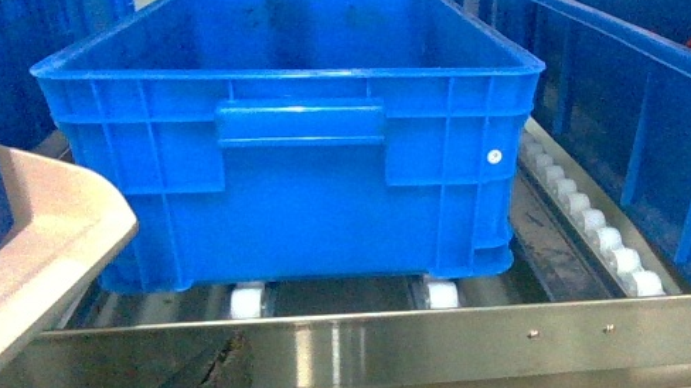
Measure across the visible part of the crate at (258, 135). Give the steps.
Real size ~ 29.1 cm
Edges: (72, 144), (523, 124)
Apparent size = sqrt((523 - 72)**2 + (144 - 124)**2) = 451 px
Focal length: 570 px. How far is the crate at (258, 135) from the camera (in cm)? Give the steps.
Depth = focal length * real size / apparent size = 570 * 29.1 / 451 = 36.8 cm
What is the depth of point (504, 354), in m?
0.41
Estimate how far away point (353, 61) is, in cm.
76.2
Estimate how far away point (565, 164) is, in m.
0.67
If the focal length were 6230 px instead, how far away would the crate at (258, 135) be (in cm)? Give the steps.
Depth = focal length * real size / apparent size = 6230 * 29.1 / 451 = 402.0 cm
